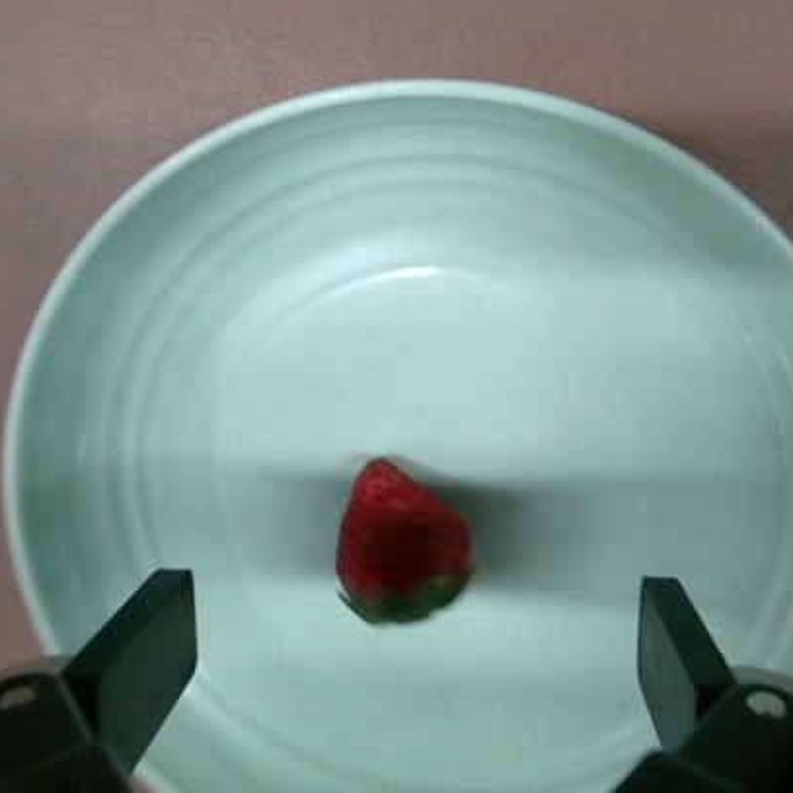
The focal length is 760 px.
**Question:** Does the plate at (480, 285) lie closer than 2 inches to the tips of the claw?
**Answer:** no

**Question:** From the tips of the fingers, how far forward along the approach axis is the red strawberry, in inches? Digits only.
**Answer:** 0.2

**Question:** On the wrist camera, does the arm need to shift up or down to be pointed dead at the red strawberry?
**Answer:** up

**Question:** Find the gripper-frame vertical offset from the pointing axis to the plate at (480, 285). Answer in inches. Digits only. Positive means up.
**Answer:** 2.8

